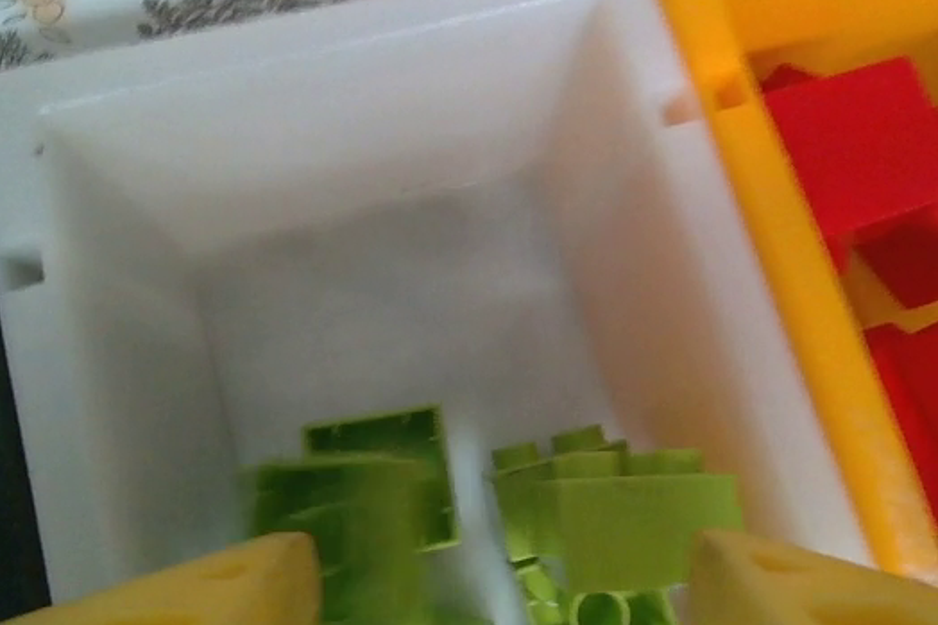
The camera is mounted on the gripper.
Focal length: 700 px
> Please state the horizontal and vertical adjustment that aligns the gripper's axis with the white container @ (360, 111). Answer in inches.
left: 1.1 in, then up: 1.8 in
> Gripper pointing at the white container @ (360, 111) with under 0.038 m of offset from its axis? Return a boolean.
false
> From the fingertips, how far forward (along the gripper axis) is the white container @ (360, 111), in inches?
2.9 in
